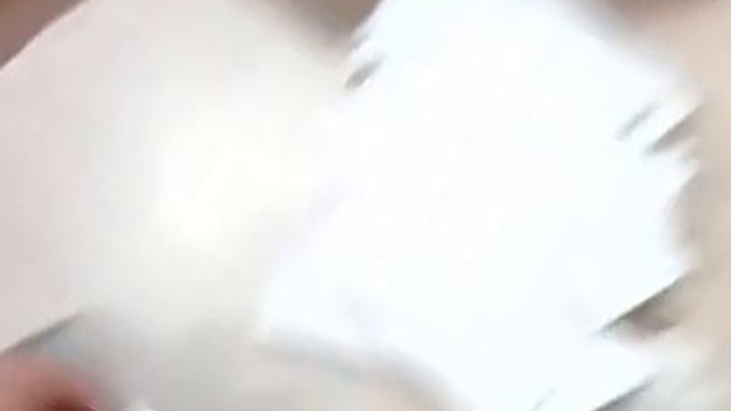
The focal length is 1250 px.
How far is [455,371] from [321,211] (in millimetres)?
87

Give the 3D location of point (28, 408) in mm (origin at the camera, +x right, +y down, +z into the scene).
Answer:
(-113, 68, 419)

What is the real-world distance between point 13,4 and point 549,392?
0.279 metres

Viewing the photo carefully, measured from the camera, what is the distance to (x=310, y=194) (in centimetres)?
52.8

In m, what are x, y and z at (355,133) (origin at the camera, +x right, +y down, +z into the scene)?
(-0.004, -0.031, 0.539)

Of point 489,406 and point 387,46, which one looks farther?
point 387,46

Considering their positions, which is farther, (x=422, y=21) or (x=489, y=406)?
(x=422, y=21)

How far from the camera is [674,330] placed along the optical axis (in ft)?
1.674

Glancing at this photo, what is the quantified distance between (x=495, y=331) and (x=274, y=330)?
89mm

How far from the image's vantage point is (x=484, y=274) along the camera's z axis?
1.703ft

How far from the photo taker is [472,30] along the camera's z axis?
552mm

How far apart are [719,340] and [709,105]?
0.102 m

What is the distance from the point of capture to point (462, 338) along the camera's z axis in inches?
19.93

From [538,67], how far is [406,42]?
0.059 metres

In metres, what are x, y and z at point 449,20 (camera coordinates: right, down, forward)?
(0.037, -0.082, 0.552)

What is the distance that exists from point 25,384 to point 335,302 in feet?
0.446

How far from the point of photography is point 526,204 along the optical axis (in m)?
0.529

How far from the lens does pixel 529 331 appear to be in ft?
1.655

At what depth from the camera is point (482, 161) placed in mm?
535

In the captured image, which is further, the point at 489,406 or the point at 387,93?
the point at 387,93

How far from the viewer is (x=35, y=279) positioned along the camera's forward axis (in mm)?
590
